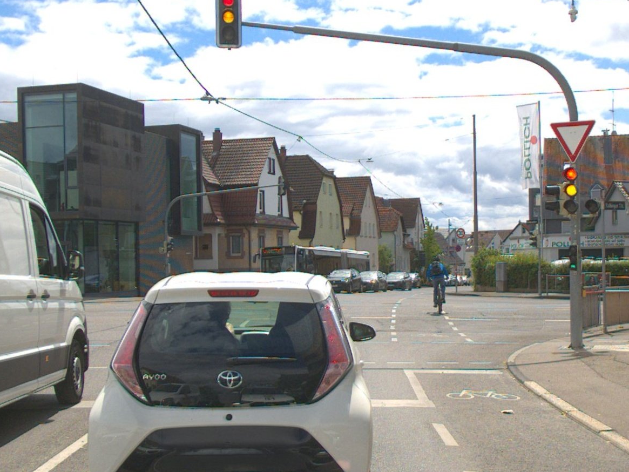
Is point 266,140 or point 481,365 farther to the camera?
point 266,140

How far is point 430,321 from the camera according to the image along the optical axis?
25.0 m

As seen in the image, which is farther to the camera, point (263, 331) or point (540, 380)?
point (540, 380)

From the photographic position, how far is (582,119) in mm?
16352

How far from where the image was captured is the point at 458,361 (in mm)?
14265

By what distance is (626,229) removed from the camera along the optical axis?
2158 inches

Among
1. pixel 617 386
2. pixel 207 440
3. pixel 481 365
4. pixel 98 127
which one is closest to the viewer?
pixel 207 440

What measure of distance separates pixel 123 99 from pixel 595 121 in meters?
34.0

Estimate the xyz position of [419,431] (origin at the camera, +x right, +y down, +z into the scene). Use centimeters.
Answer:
(99, 177, 818)

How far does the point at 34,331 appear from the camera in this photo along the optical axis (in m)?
8.31

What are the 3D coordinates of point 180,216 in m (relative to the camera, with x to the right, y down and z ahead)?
(-7.89, -1.07, 52.05)

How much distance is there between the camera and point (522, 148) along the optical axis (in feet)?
176

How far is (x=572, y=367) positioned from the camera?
12.7m

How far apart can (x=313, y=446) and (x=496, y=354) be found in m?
11.4

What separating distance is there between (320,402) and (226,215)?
191 feet

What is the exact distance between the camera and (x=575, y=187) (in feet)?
257

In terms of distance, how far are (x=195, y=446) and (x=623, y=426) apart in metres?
5.01

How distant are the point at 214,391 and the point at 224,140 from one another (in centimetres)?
6297

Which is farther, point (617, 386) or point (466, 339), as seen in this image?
point (466, 339)

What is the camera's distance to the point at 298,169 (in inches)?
3117

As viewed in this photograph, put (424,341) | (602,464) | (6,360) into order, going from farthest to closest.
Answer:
(424,341) → (6,360) → (602,464)

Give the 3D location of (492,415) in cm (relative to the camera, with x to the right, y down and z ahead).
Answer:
(190, 183, 920)

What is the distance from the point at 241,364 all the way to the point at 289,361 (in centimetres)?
28
